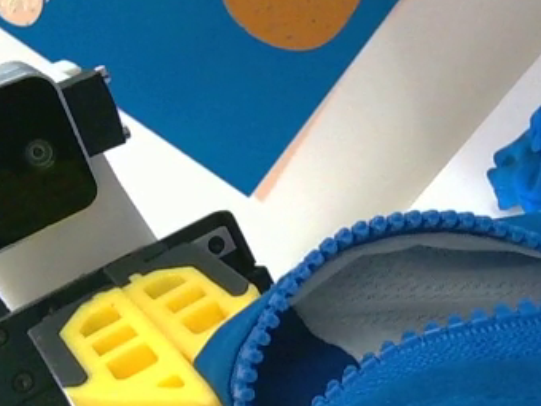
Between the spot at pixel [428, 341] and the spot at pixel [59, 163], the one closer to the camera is the spot at pixel [428, 341].
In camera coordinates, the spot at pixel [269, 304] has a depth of 11.6 centimetres.
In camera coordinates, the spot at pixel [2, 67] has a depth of 18.1 centimetres.
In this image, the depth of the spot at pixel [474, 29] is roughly 69.5 centimetres.
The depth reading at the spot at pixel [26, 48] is 65.6 centimetres.
